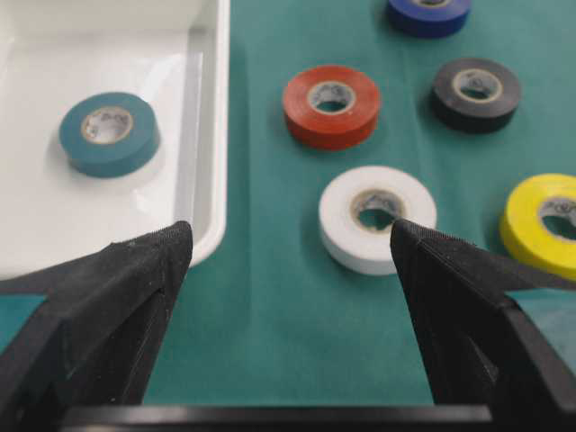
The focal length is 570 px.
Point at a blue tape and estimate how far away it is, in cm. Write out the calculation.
Position in the image: (438, 20)
Edge pixels: (388, 18), (466, 18)
Size in the image = 466 − 388 = 78 px
Actual size ≈ 6.7 cm
Distance = focal length × actual size / size in the image = 570 × 6.7 / 78 = 49.0 cm
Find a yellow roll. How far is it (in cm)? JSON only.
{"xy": [543, 195], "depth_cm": 37.8}
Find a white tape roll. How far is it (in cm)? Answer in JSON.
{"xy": [387, 189], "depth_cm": 38.3}
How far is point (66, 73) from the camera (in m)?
0.486
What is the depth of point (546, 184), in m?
0.383
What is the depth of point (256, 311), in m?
0.357
